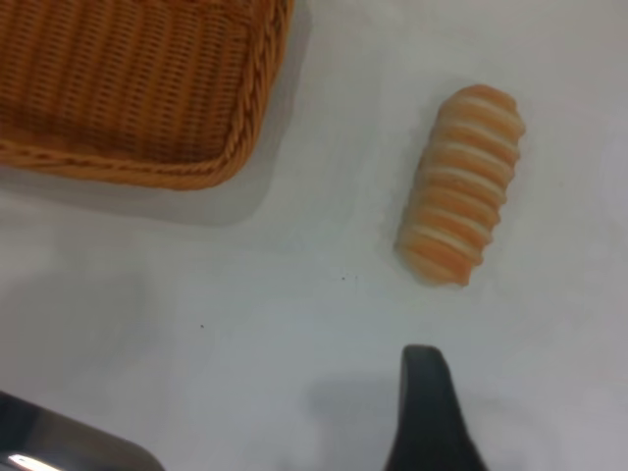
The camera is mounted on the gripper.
Would you mind estimating how wide the bread is? (Unit: cm) Answer: 6.2
What's the physical length of the bread? (Unit: cm) Answer: 14.6
